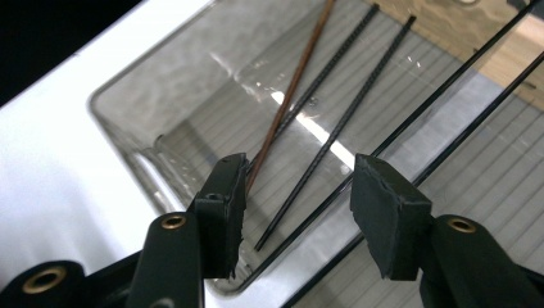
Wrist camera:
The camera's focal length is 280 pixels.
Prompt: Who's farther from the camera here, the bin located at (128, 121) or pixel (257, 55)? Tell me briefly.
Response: For the bin located at (128, 121) versus pixel (257, 55), the deeper object is pixel (257, 55).

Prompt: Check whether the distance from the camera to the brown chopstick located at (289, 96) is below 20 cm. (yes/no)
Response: No

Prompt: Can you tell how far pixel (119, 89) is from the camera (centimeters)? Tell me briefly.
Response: The camera sees pixel (119, 89) at a depth of 19.1 cm.

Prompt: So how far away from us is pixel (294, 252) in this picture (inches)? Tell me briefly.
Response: From the viewpoint of this photo, pixel (294, 252) is 7.9 in away.

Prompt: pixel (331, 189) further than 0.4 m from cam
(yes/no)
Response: No

